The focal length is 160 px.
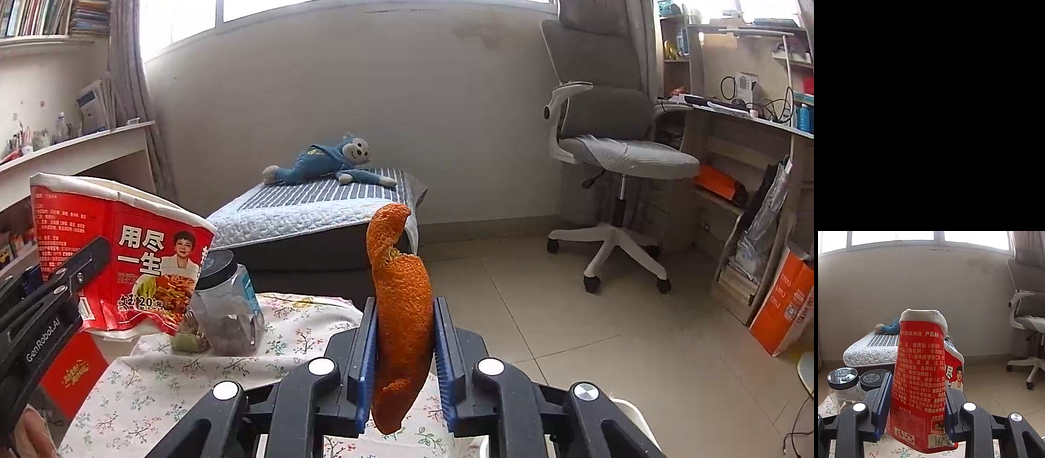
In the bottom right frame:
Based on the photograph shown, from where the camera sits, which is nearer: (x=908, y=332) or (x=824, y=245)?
(x=908, y=332)

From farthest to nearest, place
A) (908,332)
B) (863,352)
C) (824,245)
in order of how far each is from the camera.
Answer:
1. (824,245)
2. (863,352)
3. (908,332)

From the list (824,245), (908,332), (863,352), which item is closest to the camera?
(908,332)

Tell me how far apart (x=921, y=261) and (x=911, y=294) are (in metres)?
0.293

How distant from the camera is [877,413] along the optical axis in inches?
2.88

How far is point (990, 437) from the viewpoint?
2.21 inches

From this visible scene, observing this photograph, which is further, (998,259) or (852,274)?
(998,259)

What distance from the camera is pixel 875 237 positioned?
103.9cm

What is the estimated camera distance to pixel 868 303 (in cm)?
116.6

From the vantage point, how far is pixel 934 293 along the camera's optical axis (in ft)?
3.994

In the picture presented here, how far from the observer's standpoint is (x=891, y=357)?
0.676 meters

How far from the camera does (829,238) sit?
969mm

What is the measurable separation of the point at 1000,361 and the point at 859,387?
138.9 cm

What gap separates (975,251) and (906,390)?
141.3 cm

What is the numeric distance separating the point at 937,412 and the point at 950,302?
1243 mm

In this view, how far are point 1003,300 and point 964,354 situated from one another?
2.067 feet

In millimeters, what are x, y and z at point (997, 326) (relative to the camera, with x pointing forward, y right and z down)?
(1372, 620, -159)

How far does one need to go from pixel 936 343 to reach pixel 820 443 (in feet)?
0.270

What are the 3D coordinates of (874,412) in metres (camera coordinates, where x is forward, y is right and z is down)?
(0.073, -0.029, 0.036)

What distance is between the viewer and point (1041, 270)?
112.4 centimetres

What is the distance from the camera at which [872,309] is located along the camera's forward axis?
118.4 cm

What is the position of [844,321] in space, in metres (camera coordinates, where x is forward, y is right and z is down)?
(1.179, -0.728, -0.189)
